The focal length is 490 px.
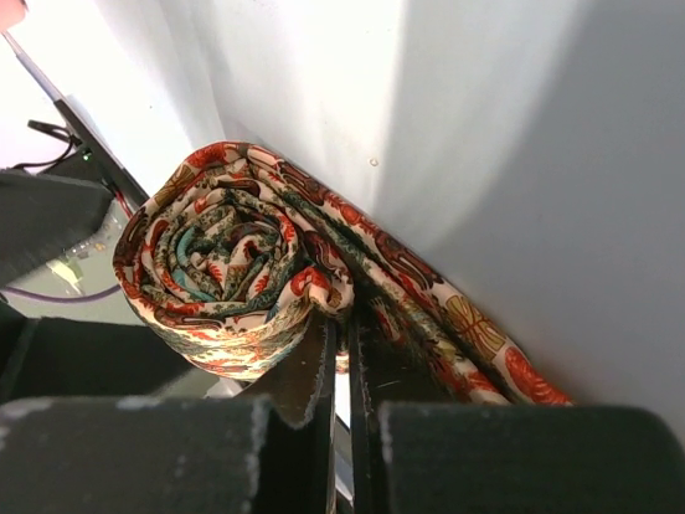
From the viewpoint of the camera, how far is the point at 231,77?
134 millimetres

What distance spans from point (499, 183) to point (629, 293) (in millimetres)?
25

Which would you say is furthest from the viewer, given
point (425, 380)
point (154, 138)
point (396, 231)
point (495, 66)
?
point (154, 138)

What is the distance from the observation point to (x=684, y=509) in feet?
0.093

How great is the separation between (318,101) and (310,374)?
0.058 metres

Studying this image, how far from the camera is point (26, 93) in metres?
0.718

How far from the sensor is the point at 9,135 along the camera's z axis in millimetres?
734

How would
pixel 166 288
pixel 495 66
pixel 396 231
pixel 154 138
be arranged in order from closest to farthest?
pixel 495 66 < pixel 396 231 < pixel 166 288 < pixel 154 138

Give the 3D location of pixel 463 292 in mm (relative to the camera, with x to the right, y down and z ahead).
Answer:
(26, 8, 105)

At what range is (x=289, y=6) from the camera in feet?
0.303

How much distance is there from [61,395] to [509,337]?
169 mm

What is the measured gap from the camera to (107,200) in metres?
0.120

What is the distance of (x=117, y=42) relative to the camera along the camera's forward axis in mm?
207

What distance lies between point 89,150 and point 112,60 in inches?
13.27

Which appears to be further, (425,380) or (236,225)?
(236,225)

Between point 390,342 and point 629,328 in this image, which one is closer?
point 629,328

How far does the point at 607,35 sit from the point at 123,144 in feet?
1.320

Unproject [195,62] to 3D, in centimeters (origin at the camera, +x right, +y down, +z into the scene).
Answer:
(-4.7, -6.1, 14.9)

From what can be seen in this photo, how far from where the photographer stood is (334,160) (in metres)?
0.115

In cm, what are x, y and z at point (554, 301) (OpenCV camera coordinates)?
(3.6, 0.8, 8.3)

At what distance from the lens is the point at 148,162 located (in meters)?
0.339

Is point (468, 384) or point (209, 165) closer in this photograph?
point (468, 384)

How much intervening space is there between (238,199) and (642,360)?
111 mm
